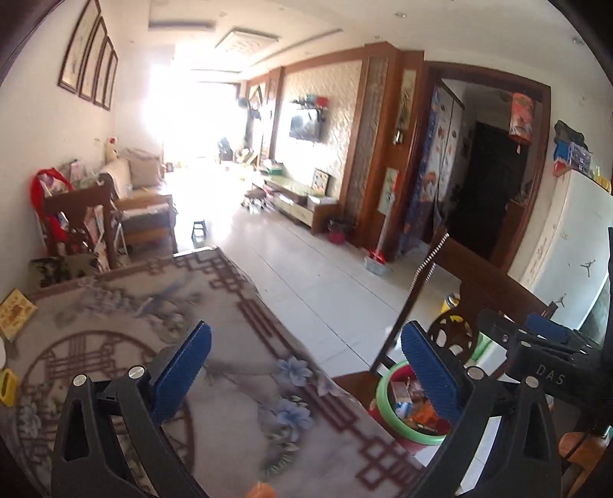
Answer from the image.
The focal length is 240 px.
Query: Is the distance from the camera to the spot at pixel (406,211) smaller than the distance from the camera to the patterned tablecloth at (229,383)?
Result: nope
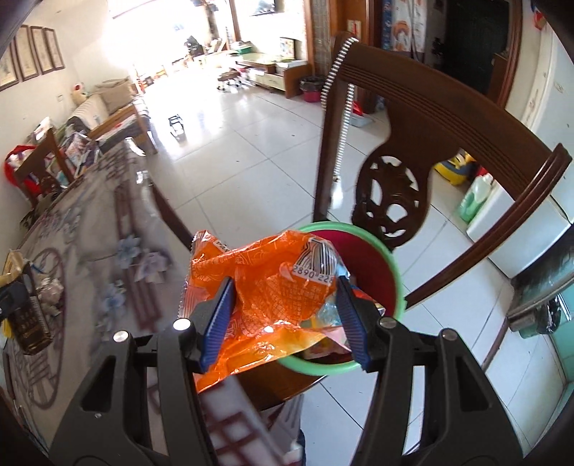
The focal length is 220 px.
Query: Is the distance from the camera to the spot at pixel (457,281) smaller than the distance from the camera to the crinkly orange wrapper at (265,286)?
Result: nope
